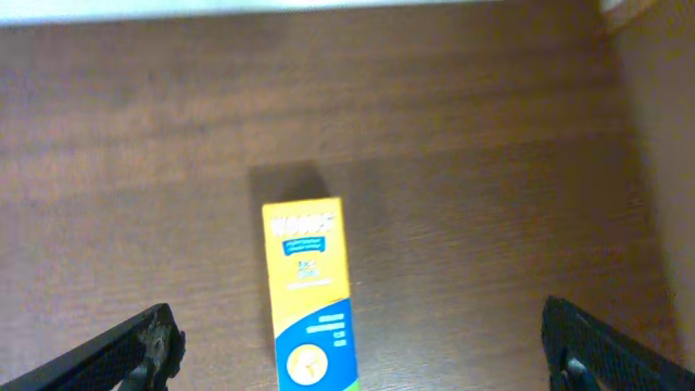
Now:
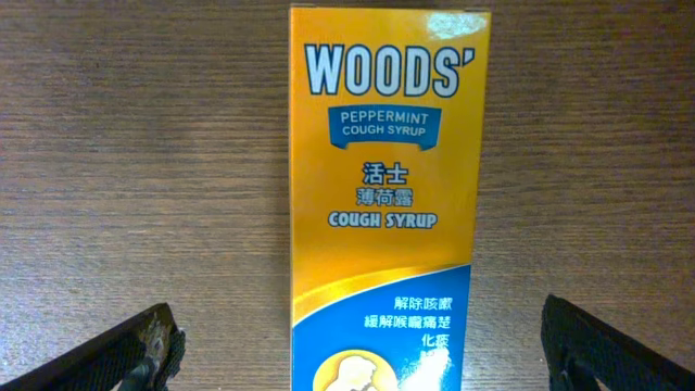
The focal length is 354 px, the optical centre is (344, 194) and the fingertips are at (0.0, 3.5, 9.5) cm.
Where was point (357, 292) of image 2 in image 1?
[302, 317]
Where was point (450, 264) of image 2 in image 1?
[339, 299]
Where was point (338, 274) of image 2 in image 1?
[293, 310]
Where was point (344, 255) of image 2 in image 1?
[294, 301]
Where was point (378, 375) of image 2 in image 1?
[318, 356]
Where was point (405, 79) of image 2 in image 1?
[310, 227]
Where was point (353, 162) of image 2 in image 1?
[293, 261]
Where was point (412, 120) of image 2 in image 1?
[314, 241]
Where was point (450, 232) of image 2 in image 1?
[337, 285]
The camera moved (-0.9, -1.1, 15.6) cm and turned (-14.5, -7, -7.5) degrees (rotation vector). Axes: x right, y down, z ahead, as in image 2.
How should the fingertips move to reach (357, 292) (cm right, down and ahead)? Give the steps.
In image 1: (302, 317)
Lens distortion: small
With the camera's turn undone = (302, 317) rotated by (14.5, 7, 7.5) degrees = (337, 219)
Disparity in y = 219 - 292 = -73 px
Pixels from centre = 219 - 194 = 25 px
Depth = (focal length × move down - pixels from centre × move ahead) / disparity = (354 × (-1.1) - 25 × 15.6) / (-73) = (-389.4 - 390) / (-73) = -779.4 / (-73) = 10.7 cm
Right of the camera = (x - centre x) × depth / focal length = (357 - 344) × 10.7 / 354 = 0.4 cm
Down from the camera = (y - centre y) × depth / focal length = (292 - 194) × 10.7 / 354 = 3.0 cm
Offset = (right, down, depth) - fingertips = (0.4, 3.0, 10.7) - (0.0, 3.5, 9.5) = (0.4, -0.5, 1.2) cm
Would closing now pinch that exact spot? maybe
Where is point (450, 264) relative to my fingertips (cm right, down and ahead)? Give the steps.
In image 1: (339, 299)
Lens distortion: small
With the camera's turn undone = (339, 299) rotated by (14.5, 7, 7.5) degrees = (374, 208)
Disparity in x = 374 - 450 = -76 px
Pixels from centre = 374 - 344 = 30 px
Depth = (focal length × move right - pixels from centre × move ahead) / disparity = (354 × (-0.9) - 30 × 15.6) / (-76) = (-318.6 - 468) / (-76) = -786.6 / (-76) = 10.3 cm
Right of the camera = (x - centre x) × depth / focal length = (450 - 344) × 10.3 / 354 = 3.1 cm
Down from the camera = (y - centre y) × depth / focal length = (264 - 194) × 10.3 / 354 = 2.0 cm
Offset = (right, down, depth) - fingertips = (3.1, 2.0, 10.3) - (0.0, 3.5, 9.5) = (3.1, -1.5, 0.8) cm
Would closing now pinch that exact spot? maybe
